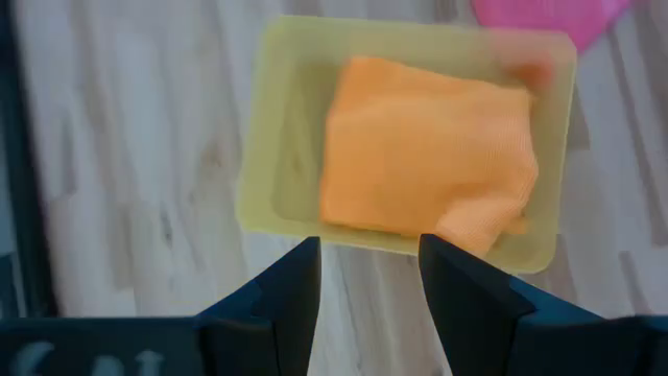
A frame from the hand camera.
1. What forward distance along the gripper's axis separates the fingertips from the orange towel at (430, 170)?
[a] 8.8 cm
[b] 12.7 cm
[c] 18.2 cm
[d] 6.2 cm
c
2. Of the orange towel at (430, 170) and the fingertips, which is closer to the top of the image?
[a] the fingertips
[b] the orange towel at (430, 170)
b
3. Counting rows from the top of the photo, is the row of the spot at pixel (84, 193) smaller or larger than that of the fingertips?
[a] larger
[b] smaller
b
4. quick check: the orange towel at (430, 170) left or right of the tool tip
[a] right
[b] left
a
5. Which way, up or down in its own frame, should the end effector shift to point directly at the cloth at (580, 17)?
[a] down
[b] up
b
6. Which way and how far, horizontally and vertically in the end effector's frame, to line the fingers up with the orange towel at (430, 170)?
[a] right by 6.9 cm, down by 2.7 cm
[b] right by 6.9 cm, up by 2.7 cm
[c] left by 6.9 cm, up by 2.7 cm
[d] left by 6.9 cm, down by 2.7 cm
a
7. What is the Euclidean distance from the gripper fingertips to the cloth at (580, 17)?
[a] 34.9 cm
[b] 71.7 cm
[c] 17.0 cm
a
